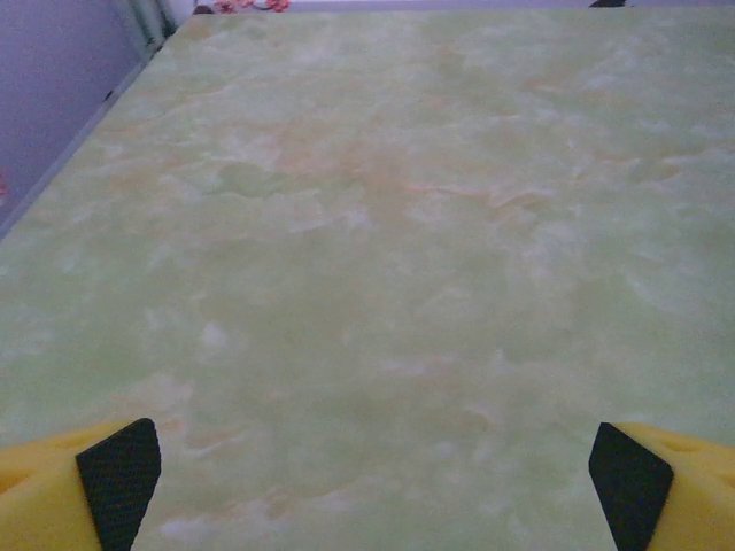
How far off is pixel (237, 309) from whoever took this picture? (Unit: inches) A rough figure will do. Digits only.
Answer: 8
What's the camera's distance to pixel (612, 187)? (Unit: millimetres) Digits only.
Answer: 223
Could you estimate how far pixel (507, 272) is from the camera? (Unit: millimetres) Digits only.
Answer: 196
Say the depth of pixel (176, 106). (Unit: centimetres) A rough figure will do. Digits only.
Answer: 30
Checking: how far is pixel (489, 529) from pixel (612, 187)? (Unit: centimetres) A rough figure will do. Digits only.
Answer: 17
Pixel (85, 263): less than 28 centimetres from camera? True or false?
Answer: true
